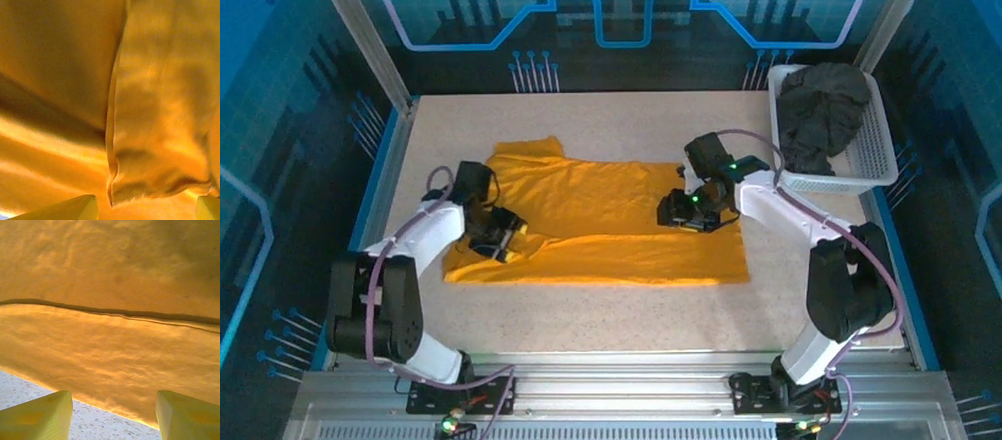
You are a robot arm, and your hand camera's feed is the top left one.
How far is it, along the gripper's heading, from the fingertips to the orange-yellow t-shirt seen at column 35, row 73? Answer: That'd be 0.8in.
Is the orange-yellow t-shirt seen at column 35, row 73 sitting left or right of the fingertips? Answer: For the orange-yellow t-shirt seen at column 35, row 73, it's left.
